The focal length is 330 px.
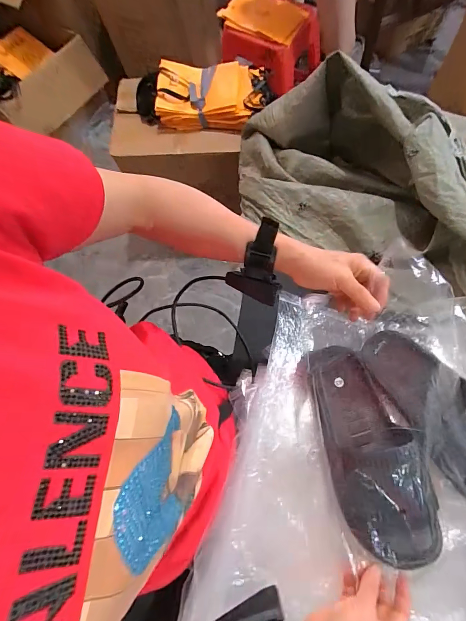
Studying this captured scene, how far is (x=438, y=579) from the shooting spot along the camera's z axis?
1.204ft

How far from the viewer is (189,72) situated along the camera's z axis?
111.9 centimetres

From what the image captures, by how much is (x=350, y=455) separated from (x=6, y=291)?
37.8 cm

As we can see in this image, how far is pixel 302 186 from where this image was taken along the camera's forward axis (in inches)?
23.27

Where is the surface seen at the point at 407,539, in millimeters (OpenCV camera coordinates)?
(206, 264, 366)

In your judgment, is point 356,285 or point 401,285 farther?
point 401,285

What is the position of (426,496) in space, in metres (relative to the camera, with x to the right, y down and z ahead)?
(0.228, 0.214, 0.361)

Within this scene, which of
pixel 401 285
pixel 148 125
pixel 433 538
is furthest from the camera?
pixel 148 125

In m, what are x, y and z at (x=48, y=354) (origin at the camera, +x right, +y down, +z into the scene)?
(-0.093, 0.022, 0.190)

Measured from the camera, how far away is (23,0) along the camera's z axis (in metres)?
1.642

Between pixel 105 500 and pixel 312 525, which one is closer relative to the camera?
pixel 105 500

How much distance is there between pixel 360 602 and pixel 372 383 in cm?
24.5

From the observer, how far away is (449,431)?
356 mm

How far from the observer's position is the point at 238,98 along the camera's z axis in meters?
1.083

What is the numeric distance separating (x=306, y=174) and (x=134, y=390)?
1.870 ft

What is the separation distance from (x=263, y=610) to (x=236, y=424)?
188 mm

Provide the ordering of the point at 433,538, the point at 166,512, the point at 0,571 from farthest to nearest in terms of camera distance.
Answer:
the point at 433,538
the point at 166,512
the point at 0,571

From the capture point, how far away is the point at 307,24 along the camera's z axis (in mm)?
1104

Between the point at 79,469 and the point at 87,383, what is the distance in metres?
0.044

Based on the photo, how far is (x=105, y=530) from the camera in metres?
0.193

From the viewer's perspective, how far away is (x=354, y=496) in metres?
0.383

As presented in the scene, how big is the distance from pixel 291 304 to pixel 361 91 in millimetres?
388
